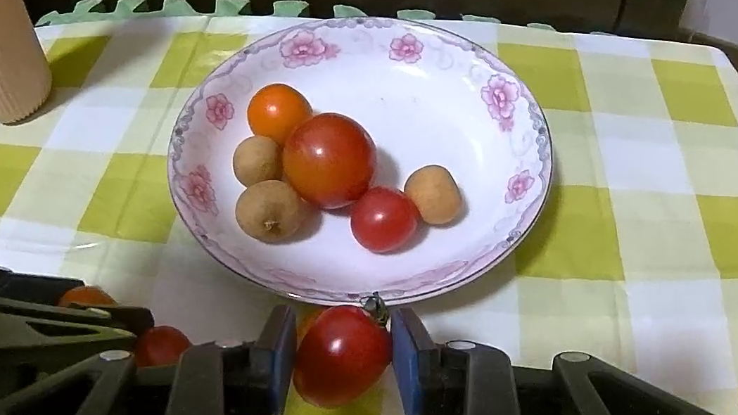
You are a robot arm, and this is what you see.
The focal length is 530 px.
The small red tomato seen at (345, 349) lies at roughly 13.5 cm from the camera.
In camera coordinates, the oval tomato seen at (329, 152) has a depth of 22.7 cm.
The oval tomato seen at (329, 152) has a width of 4.1 cm.
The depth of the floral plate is 29.0 cm.
